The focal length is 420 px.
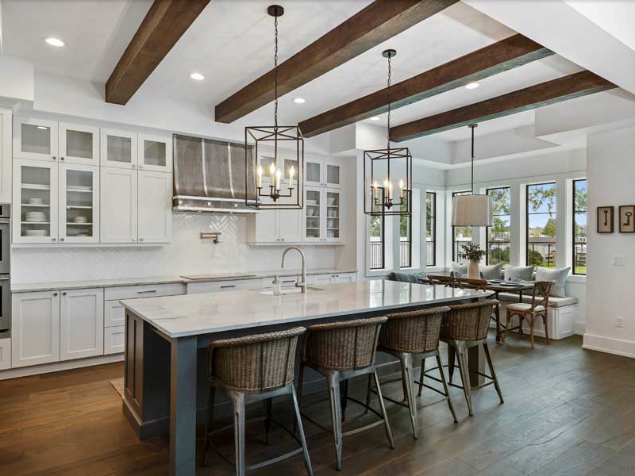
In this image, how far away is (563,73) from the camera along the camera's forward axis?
13.8ft

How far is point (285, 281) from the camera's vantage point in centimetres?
583

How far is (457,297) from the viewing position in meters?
3.66

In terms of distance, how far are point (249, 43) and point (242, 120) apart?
2087 mm

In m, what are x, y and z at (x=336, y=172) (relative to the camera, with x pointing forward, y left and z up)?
(6.68, -0.29, 1.05)

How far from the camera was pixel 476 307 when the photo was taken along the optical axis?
3.36 metres

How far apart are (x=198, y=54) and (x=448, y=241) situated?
6.33 m

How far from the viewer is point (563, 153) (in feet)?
21.7

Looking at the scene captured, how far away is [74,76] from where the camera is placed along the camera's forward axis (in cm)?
433

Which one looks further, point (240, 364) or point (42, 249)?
point (42, 249)

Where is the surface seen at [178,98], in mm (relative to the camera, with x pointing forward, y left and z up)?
(4964, 1661, 1668)

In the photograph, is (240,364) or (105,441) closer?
(240,364)

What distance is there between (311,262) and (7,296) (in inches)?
159

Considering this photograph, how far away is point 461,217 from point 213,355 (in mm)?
4691

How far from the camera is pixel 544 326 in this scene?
591 cm

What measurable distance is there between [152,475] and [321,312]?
1.39m

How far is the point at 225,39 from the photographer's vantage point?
3.48 metres

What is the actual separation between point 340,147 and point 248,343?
14.9 ft

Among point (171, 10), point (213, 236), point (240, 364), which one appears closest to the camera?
point (240, 364)

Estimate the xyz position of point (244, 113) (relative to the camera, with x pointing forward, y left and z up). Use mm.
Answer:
(4941, 874, 1475)

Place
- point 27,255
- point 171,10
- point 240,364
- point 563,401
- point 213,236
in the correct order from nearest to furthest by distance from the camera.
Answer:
point 240,364
point 171,10
point 563,401
point 27,255
point 213,236

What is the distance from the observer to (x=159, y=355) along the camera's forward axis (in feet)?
9.38
